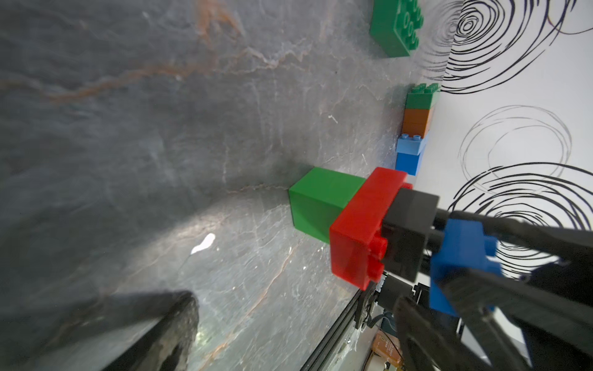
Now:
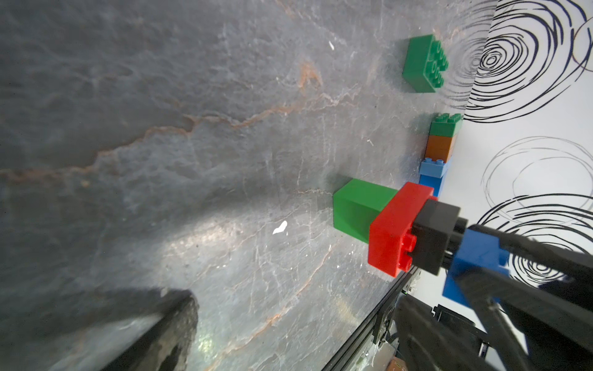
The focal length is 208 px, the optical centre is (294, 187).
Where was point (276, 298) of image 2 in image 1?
[216, 328]
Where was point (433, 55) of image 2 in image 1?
[404, 5]
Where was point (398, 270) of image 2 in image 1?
[368, 281]
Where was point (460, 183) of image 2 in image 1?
[437, 157]
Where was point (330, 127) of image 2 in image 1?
[269, 100]
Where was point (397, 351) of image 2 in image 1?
[382, 325]
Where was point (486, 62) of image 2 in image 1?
[463, 28]
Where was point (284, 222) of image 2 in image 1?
[210, 235]
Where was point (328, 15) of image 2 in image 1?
out of view
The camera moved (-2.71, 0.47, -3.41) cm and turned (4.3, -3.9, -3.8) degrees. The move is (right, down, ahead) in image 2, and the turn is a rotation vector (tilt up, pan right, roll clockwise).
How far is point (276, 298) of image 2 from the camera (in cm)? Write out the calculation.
In image 1: (216, 328)
Lens distortion: small, but non-square pixels can throw off triangulation
Depth ≈ 14.2 cm
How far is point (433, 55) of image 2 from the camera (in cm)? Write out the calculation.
In image 1: (404, 5)
Lens distortion: small, but non-square pixels can throw off triangulation
Depth ≈ 19.5 cm
